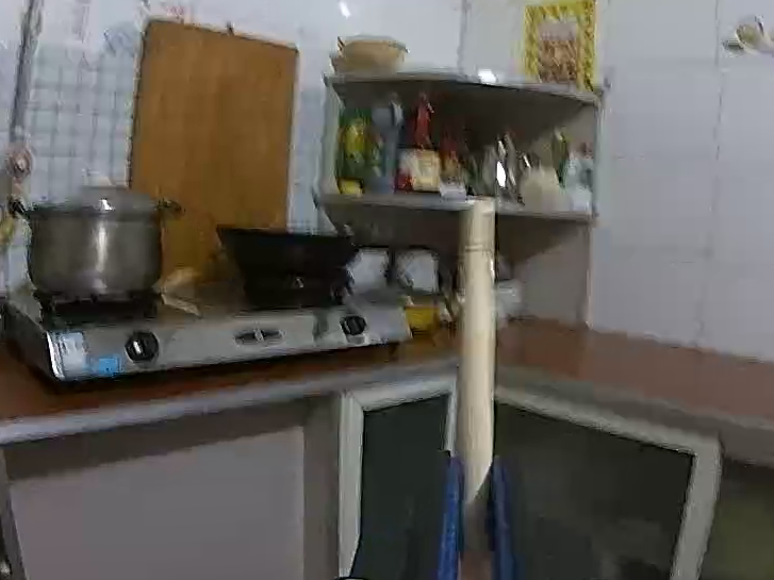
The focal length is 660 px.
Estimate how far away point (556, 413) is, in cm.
120.2
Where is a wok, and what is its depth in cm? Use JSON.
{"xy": [289, 255], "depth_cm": 121.8}
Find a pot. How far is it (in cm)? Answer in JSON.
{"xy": [97, 245], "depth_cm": 90.1}
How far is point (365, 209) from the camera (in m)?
1.758
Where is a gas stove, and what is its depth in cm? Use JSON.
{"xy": [209, 335], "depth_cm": 96.2}
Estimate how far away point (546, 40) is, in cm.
183.6
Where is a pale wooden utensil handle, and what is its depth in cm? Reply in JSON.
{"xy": [477, 314], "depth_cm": 14.0}
